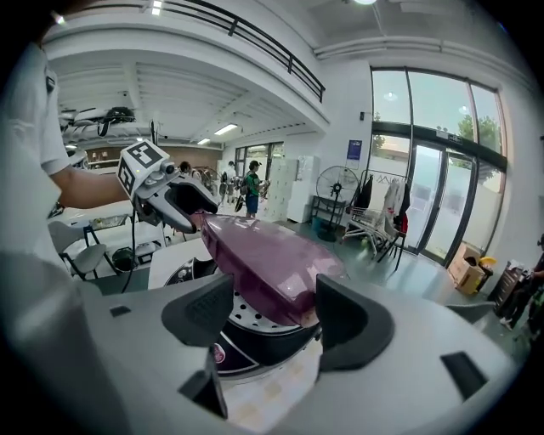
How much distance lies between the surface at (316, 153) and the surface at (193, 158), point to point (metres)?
5.23 m
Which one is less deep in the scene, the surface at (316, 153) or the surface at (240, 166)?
the surface at (316, 153)
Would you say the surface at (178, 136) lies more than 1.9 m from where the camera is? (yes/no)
yes
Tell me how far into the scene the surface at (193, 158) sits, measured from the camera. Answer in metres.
5.06 m
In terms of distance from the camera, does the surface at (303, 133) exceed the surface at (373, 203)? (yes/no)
yes
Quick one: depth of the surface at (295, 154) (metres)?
3.59 m
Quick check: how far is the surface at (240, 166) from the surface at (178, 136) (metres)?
3.13 m
